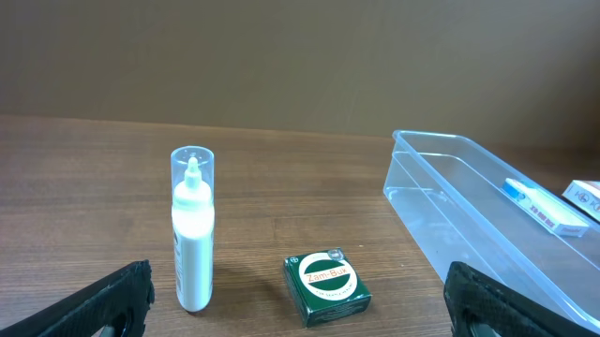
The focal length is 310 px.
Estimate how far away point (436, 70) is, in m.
0.63
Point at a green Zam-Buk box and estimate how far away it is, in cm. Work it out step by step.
Location: (328, 289)
Opposite edges: (317, 252), (337, 318)
Size in the image = √((337 - 317)² + (318 - 252)²) = 69 px
Physical size ≈ 6.3 cm
Distance = focal length × physical size / size in the image = 310 × 6.3 / 69 = 28.3 cm
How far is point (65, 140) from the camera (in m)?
0.47
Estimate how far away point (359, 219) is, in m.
0.41
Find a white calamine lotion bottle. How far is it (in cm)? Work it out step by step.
Location: (192, 158)
Opposite edges: (173, 229), (213, 229)
Size in the image = 213 - 173 = 40 px
Physical size ≈ 2.7 cm
Distance = focal length × physical size / size in the image = 310 × 2.7 / 40 = 20.9 cm
